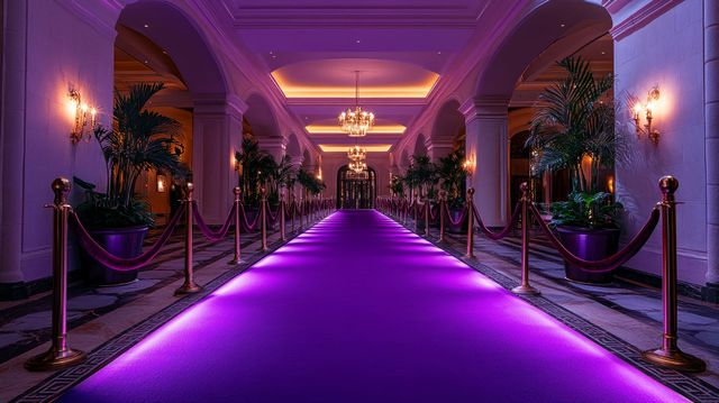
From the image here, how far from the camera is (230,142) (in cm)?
991

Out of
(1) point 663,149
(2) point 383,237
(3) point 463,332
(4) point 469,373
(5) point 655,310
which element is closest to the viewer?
(4) point 469,373

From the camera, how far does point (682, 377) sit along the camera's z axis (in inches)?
83.5

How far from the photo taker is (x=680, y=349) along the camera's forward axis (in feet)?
7.97

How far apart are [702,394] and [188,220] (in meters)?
4.06

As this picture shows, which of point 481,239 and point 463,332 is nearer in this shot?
point 463,332

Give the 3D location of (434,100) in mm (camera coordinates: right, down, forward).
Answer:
(2457, -3326, 13867)

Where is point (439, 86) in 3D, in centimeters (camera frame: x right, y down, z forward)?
(238, -339, 1247)

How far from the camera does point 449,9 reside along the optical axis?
789cm

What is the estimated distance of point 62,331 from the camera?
2.31 metres

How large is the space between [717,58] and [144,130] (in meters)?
5.64

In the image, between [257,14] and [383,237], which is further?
[383,237]

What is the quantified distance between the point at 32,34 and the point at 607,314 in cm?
548

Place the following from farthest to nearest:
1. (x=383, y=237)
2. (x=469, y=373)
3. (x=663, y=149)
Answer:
(x=383, y=237)
(x=663, y=149)
(x=469, y=373)

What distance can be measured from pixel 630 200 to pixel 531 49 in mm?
4332

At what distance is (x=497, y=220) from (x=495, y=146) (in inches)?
68.5

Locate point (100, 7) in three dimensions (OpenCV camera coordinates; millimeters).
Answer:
(-2951, -2215, 4805)

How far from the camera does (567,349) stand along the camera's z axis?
2512 millimetres

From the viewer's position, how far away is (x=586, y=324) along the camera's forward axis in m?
2.94

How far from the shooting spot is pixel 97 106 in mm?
4801

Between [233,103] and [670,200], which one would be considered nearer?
[670,200]

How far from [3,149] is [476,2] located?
23.9ft

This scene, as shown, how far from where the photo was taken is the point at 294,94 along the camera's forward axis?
15.1 m
